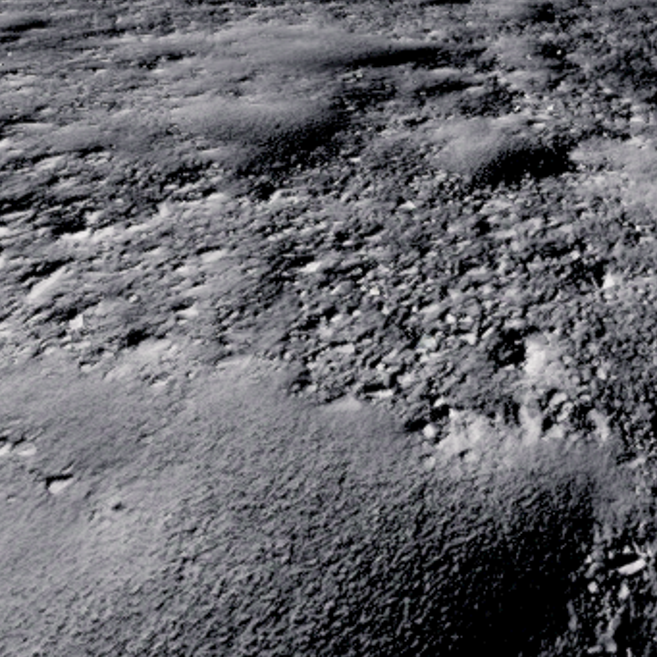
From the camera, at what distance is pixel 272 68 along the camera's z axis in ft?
13.5

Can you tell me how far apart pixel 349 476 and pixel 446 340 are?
0.59 m

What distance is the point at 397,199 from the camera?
2648 mm

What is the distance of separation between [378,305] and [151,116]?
2034 millimetres

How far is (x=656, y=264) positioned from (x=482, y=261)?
681mm

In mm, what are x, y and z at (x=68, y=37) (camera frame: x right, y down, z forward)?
(-1900, -2164, 4617)

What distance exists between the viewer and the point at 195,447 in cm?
164

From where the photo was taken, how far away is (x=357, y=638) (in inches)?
49.9

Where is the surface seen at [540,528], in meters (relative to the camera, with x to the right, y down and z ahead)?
(0.49, 0.45, 1.42)

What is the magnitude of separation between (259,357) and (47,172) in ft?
5.28

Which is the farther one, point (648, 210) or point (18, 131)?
point (18, 131)

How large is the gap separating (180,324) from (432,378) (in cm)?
81

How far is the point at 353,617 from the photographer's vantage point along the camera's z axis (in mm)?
1298

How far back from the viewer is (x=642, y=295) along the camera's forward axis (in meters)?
2.09

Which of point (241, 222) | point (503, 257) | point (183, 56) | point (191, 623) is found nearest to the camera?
point (191, 623)

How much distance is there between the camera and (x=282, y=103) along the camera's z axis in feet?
11.7

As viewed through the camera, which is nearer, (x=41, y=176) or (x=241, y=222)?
(x=241, y=222)

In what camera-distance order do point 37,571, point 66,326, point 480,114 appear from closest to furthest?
point 37,571 < point 66,326 < point 480,114

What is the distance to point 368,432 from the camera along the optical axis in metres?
1.66

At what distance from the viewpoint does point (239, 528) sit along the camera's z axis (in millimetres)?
1460

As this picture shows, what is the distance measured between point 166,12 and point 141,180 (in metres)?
3.37

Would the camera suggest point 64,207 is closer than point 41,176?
Yes

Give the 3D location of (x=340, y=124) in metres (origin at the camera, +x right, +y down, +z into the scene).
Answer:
(0.07, -1.14, 3.33)
